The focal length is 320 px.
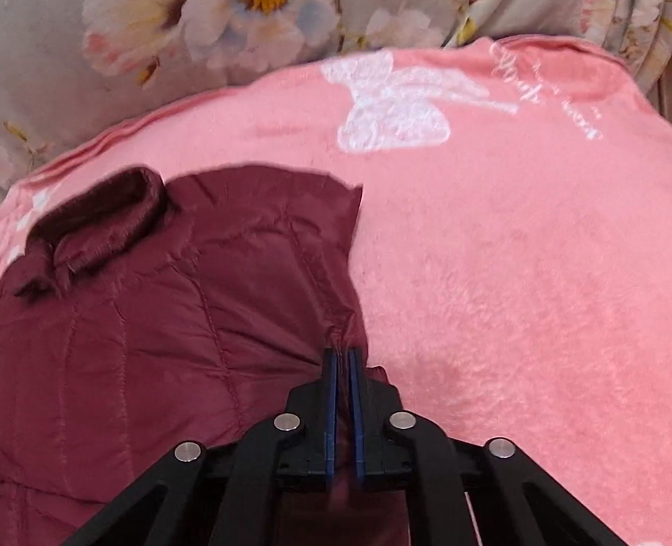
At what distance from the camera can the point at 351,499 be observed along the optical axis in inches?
3.58

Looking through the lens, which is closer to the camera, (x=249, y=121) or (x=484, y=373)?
(x=484, y=373)

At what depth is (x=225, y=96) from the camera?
1.275 ft

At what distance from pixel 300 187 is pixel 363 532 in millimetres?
191

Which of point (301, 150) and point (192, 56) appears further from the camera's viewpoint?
point (192, 56)

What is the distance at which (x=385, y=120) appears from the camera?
0.925 feet

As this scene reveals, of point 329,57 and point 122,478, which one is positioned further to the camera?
point 329,57

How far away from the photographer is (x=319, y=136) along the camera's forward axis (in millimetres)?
286

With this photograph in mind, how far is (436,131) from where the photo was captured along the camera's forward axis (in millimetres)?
258

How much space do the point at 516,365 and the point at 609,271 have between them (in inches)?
3.84

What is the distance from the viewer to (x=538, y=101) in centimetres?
29.9

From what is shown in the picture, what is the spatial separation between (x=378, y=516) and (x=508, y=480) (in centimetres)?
5.8

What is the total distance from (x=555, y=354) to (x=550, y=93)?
403 millimetres

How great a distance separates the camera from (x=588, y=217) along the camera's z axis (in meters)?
0.171

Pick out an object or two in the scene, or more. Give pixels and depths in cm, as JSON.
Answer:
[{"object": "blanket", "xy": [546, 268], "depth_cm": 15.3}]

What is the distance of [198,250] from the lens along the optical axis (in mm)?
165

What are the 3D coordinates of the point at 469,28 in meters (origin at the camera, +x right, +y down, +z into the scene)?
(0.210, -0.395, 0.365)

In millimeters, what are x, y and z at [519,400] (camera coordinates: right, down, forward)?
(80, 55, 114)
